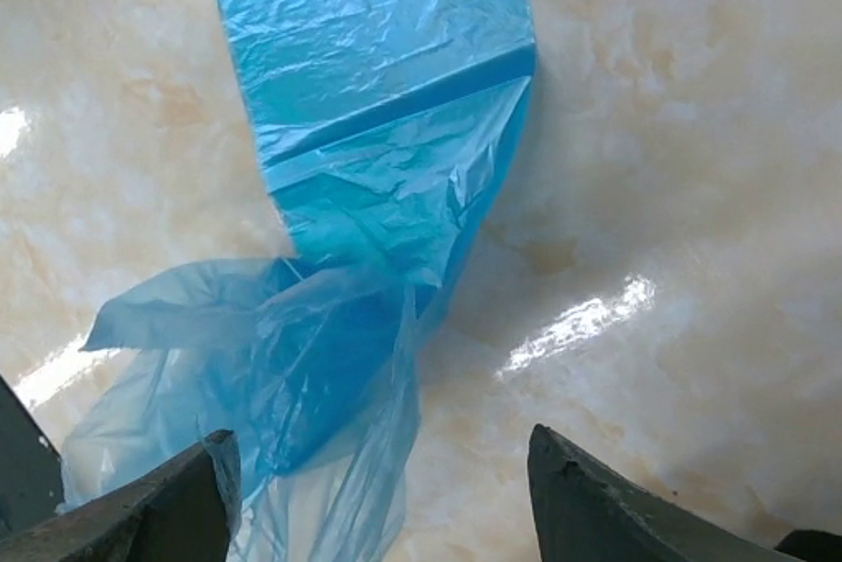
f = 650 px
TCP-closest the big trash bag located at 285,351 or the light-blue trash bag located at 384,70: big trash bag
